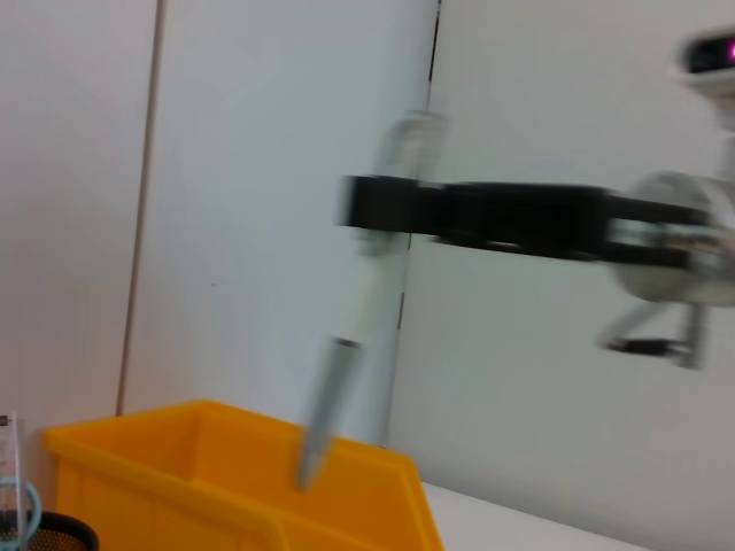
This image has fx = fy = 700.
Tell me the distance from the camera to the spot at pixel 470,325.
Around 789 mm
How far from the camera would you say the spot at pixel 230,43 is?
Around 525 mm
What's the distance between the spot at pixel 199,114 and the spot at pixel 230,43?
Around 63 mm
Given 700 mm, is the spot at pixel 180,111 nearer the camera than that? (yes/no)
Yes
